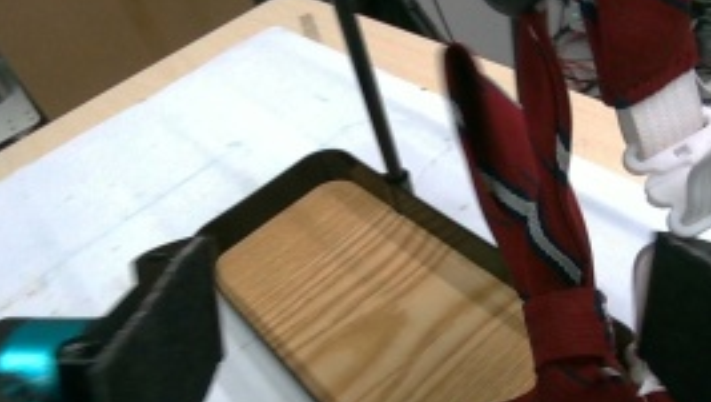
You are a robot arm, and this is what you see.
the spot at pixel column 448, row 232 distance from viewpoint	27 centimeters
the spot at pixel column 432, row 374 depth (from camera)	23 centimeters
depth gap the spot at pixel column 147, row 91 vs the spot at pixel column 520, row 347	30 centimeters
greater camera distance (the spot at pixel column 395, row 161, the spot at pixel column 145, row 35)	the spot at pixel column 145, row 35
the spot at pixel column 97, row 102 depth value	54 centimeters
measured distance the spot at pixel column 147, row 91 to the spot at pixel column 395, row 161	33 centimeters
